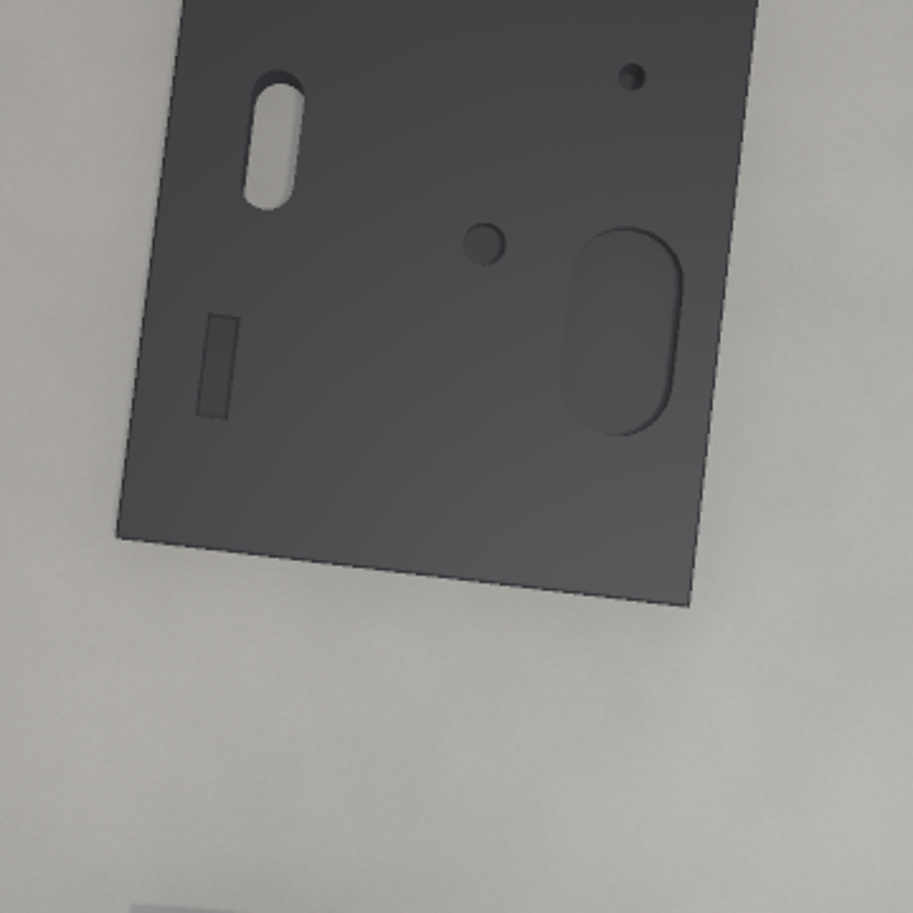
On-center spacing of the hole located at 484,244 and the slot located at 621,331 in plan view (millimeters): 25 millimetres
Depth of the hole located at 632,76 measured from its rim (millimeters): 6 millimetres
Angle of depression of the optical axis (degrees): 86 degrees
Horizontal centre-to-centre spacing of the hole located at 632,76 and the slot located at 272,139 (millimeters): 56 millimetres
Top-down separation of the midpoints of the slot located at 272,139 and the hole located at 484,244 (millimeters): 36 millimetres
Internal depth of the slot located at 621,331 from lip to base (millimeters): 3 millimetres
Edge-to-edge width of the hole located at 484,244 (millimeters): 7 millimetres
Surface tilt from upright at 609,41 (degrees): 90 degrees
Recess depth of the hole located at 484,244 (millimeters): 4 millimetres
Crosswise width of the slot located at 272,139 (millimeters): 8 millimetres
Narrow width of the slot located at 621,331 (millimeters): 17 millimetres
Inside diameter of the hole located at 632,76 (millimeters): 4 millimetres
